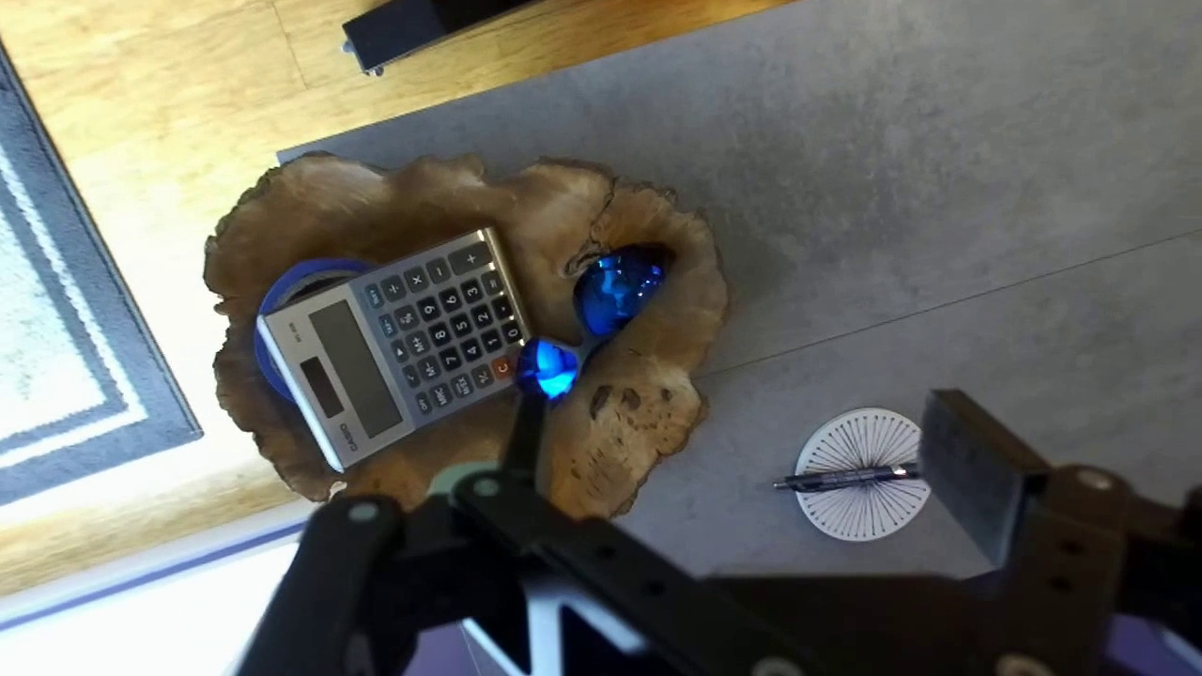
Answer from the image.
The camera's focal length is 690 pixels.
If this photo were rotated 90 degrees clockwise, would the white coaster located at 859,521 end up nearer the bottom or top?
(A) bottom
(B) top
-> A
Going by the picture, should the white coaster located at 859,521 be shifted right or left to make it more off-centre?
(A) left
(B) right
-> B
